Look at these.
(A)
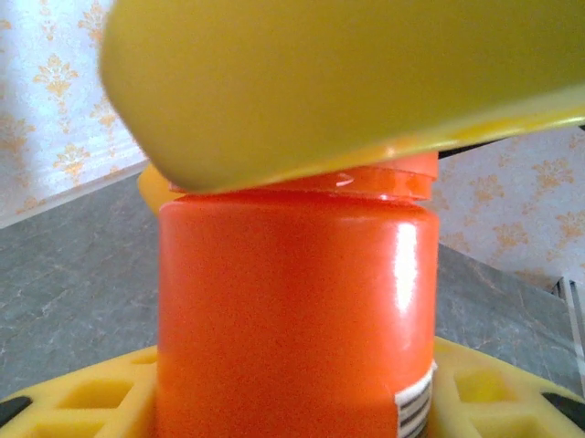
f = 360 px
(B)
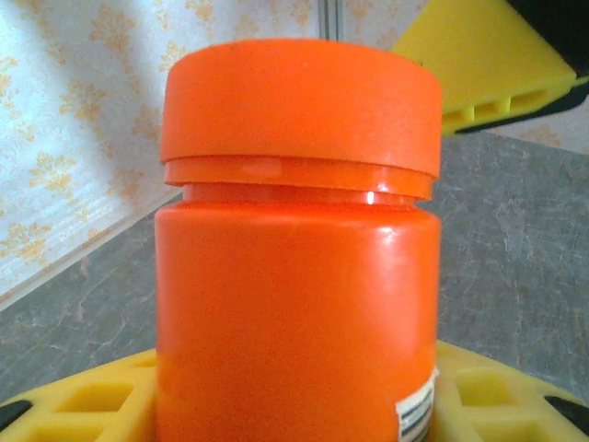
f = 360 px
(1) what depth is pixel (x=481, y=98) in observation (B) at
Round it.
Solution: approx. 11 cm
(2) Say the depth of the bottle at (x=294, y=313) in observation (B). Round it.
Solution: approx. 5 cm
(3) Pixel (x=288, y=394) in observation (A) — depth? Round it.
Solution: approx. 5 cm
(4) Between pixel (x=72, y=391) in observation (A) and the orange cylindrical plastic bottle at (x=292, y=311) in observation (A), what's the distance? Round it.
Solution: approx. 5 cm
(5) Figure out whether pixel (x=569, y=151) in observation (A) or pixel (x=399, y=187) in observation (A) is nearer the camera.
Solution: pixel (x=399, y=187) in observation (A)
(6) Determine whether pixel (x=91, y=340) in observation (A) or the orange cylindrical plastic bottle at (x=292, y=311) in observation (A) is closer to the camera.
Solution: the orange cylindrical plastic bottle at (x=292, y=311) in observation (A)
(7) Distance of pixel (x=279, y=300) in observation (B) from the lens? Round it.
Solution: approx. 5 cm
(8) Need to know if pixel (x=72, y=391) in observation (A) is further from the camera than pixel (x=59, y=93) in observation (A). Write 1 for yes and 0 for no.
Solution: 0
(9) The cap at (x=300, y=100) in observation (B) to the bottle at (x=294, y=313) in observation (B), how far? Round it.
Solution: approx. 3 cm
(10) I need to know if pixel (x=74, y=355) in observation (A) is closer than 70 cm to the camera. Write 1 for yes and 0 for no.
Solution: 1
